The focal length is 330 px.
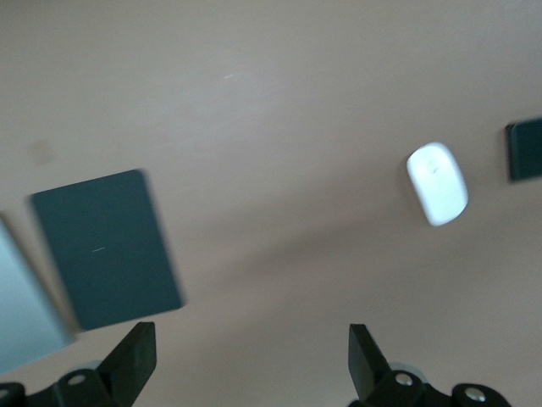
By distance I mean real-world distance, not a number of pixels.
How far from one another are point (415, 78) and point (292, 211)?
244 mm

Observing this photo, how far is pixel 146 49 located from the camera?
0.41 meters

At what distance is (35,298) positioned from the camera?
0.45m

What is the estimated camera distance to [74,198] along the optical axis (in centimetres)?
44.4

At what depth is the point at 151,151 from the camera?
1.439 feet

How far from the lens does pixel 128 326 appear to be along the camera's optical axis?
1.577 ft

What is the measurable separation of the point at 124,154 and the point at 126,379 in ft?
1.22

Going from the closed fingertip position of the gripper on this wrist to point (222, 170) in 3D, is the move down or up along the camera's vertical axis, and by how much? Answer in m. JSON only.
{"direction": "up", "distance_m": 0.113}

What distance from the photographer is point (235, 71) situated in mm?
426

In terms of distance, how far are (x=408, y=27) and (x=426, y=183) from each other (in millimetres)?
207

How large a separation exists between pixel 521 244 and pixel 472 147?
0.559 ft

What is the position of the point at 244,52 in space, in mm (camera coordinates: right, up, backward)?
(-38, 200, -422)

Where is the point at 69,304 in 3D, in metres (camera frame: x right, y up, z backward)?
(-0.296, -0.141, -0.470)

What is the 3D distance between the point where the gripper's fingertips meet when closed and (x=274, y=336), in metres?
0.36

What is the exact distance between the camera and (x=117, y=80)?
1.378ft

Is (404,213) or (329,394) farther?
(329,394)

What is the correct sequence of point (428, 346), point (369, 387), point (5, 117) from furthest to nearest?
1. point (428, 346)
2. point (5, 117)
3. point (369, 387)

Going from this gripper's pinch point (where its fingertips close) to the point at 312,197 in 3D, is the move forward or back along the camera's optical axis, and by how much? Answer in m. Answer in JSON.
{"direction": "forward", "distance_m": 0.297}

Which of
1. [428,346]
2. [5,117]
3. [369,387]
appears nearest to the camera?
[369,387]

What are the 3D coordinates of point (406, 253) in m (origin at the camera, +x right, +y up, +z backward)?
(0.196, -0.069, -0.484)

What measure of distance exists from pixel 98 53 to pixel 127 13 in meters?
0.06

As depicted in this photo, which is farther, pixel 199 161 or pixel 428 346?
pixel 428 346

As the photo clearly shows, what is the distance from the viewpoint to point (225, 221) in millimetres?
461

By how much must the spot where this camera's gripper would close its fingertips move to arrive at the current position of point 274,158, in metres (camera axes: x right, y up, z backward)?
(0.012, 0.129, -0.285)

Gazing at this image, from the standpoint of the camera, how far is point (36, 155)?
0.43 meters

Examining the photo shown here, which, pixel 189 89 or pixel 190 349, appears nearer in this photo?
pixel 189 89

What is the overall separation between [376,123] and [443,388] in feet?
1.44
